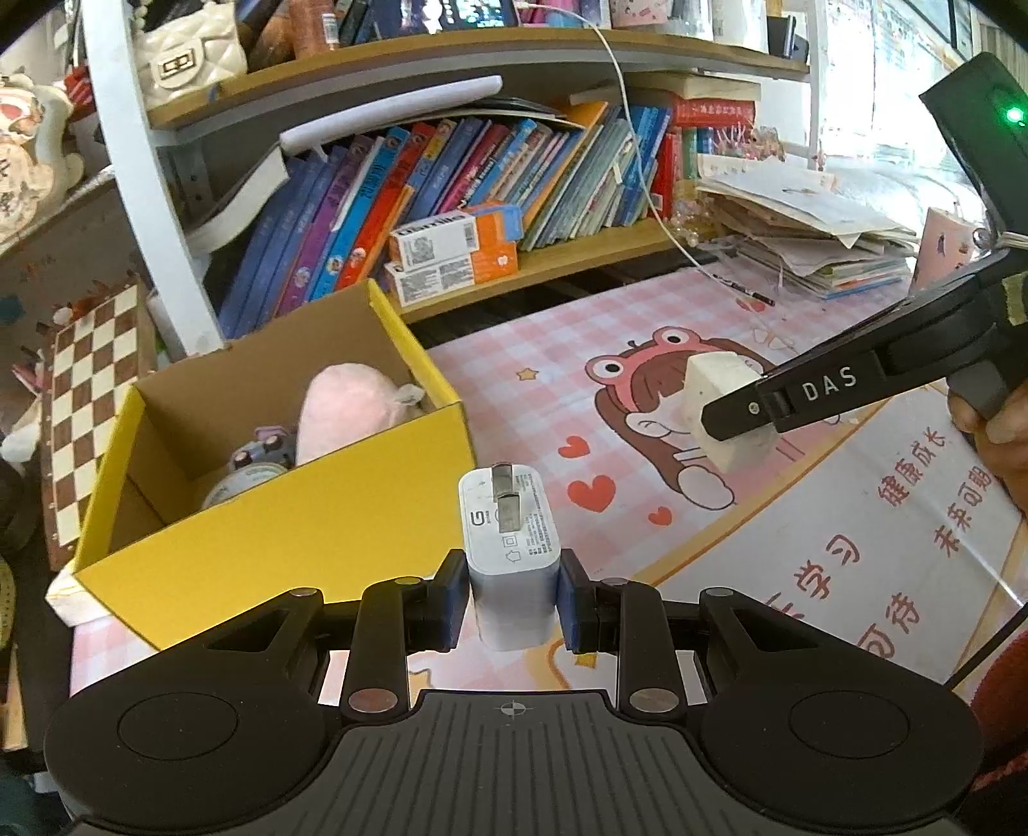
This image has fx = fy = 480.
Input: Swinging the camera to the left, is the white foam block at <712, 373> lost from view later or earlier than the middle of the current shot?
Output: earlier
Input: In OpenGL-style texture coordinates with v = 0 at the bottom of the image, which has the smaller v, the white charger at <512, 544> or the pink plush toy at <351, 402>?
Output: the white charger
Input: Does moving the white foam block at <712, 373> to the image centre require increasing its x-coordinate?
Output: no
